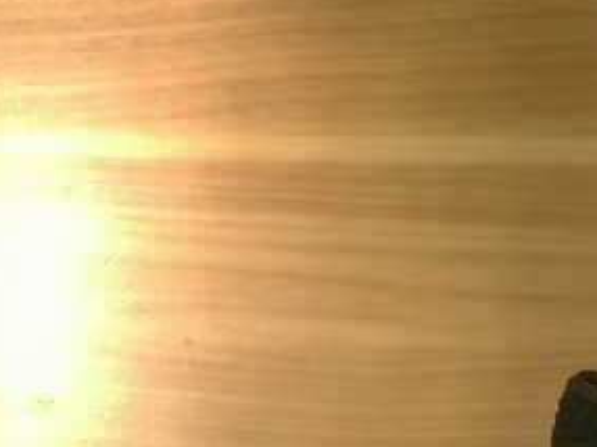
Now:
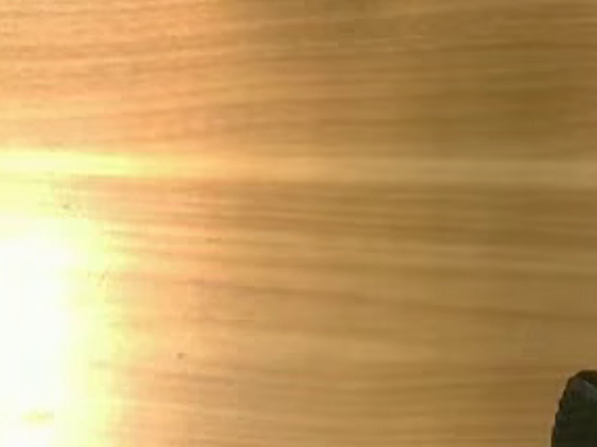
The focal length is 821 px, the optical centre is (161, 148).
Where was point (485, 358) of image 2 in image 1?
[504, 343]
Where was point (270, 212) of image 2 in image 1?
[281, 193]
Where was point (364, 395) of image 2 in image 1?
[378, 382]
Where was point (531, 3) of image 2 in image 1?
out of view
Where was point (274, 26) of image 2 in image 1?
out of view
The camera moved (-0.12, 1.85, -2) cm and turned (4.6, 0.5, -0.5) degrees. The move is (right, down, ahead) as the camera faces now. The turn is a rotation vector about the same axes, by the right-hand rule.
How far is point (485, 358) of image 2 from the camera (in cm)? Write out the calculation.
Same point in image 1: (504, 343)
Lens distortion: small
Corrected for the turn = (504, 343) rotated by (-4.6, -0.5, 0.5) degrees = (501, 416)
Parallax in y = 416 - 358 = 58 px
Pixels from centre = 416 - 148 = 268 px
Depth = (focal length * move down - pixels from centre * move ahead) / parallax = (821 * 1.85 - 268 * (-2)) / 58 = (1518.85 - (-536)) / 58 = 2054.85 / 58 = 35.4 cm
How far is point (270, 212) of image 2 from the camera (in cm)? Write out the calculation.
Same point in image 1: (281, 193)
Lens distortion: small
Corrected for the turn = (281, 193) rotated by (-4.6, -0.5, 0.5) degrees = (274, 260)
Parallax in y = 260 - 212 = 48 px
Pixels from centre = 260 - 148 = 112 px
Depth = (focal length * move down - pixels from centre * move ahead) / parallax = (821 * 1.85 - 112 * (-2)) / 48 = (1518.85 - (-224)) / 48 = 1742.85 / 48 = 36.3 cm
